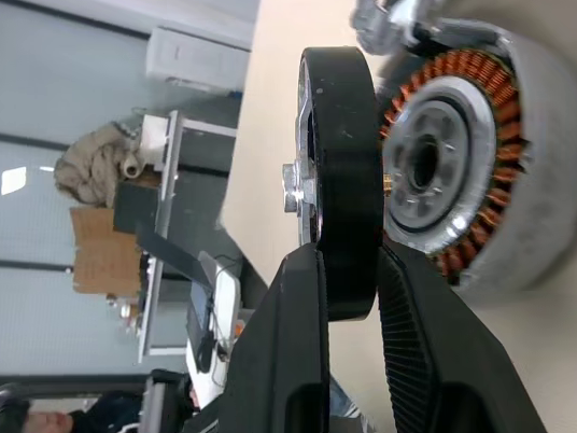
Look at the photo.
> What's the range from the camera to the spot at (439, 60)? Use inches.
5.7 inches.
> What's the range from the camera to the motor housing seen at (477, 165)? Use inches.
4.8 inches.
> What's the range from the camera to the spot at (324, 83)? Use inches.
3.8 inches.
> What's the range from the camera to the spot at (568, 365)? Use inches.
4.4 inches.
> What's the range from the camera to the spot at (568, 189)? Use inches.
4.1 inches.
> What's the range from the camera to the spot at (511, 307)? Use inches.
5.2 inches.
